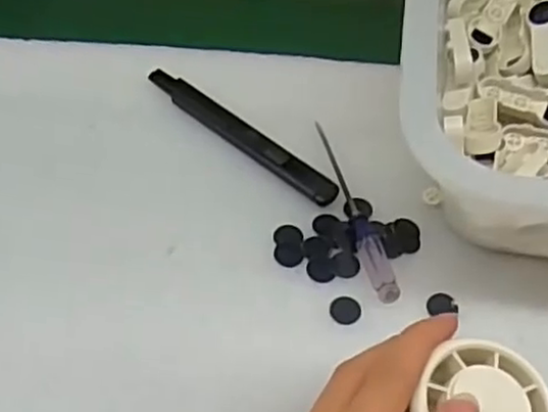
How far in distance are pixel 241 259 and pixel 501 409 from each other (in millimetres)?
153

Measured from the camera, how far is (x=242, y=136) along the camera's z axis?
398 millimetres

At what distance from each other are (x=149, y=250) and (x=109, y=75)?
0.408 ft

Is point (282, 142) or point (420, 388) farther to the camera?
point (282, 142)

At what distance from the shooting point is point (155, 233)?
14.57 inches

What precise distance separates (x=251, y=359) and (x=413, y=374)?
99mm

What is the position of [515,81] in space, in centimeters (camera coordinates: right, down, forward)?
(13.0, -6.7, 39.1)

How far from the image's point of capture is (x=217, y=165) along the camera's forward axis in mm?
390

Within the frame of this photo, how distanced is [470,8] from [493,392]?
240mm

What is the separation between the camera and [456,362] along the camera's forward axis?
0.265m

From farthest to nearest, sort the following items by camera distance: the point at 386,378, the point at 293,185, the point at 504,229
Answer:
the point at 293,185, the point at 504,229, the point at 386,378

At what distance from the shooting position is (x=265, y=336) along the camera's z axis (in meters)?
0.338

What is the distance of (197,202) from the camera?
379mm

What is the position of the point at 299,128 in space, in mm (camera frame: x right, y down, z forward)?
(14, -43, 407)

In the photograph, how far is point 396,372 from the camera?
0.251m

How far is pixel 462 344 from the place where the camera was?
0.268m

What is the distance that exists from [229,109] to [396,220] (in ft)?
0.378

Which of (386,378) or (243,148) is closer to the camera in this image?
(386,378)

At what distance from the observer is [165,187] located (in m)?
0.385

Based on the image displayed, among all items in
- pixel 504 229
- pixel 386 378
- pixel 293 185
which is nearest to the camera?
pixel 386 378

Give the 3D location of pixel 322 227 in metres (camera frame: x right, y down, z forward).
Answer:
(0.026, 0.011, 0.373)

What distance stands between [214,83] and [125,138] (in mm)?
62

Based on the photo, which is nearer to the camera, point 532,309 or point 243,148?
point 532,309
